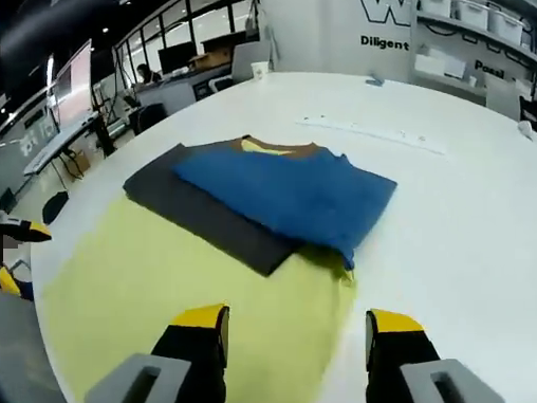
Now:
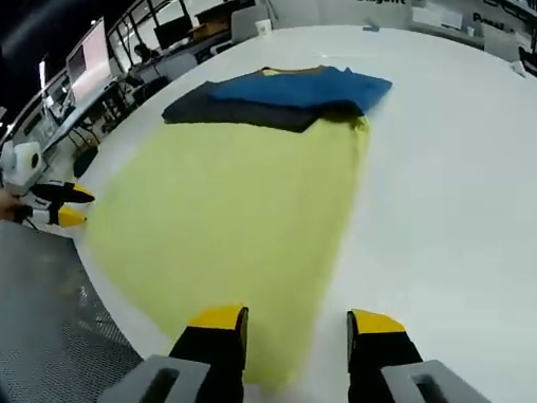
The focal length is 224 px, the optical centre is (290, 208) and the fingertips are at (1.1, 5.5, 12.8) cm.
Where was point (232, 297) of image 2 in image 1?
out of view
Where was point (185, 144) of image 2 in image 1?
[142, 235]
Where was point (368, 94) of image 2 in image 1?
[364, 213]
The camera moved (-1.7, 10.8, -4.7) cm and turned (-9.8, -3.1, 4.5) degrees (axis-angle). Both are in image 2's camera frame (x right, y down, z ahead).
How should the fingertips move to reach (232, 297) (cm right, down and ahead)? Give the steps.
Match in image 1: out of view, so can't triangulate
Depth ~ 14.3 cm
Right of the camera ~ -4.1 cm
Down from the camera ~ 6.2 cm
Offset = (right, down, depth) - fingertips = (-4.1, 6.2, 14.3) - (1.1, 5.5, 12.8) = (-5.2, 0.7, 1.5) cm
Between the fingers? no
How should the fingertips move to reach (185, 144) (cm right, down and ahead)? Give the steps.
Match in image 1: (142, 235)
Lens distortion: too large to triangulate
Depth ~ 28.0 cm
Right of the camera ~ -14.7 cm
Down from the camera ~ -9.0 cm
Offset = (right, down, depth) - fingertips = (-14.7, -9.0, 28.0) - (1.1, 5.5, 12.8) = (-15.8, -14.5, 15.2) cm
Between the fingers? no
